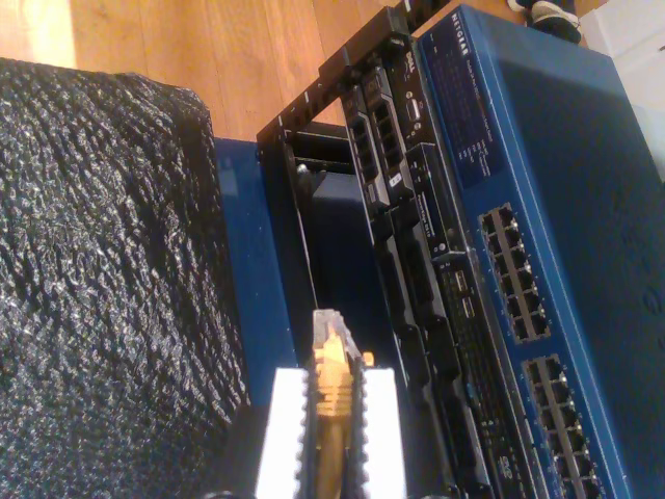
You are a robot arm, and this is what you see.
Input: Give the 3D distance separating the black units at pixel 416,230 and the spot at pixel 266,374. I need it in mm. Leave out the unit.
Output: 195
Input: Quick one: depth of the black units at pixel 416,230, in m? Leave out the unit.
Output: 0.451
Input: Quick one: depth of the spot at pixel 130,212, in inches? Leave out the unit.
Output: 18.3
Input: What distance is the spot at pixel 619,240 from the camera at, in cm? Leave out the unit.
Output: 45.9
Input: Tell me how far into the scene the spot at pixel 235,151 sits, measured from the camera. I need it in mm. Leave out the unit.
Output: 618
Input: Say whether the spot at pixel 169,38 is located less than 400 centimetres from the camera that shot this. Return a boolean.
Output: true
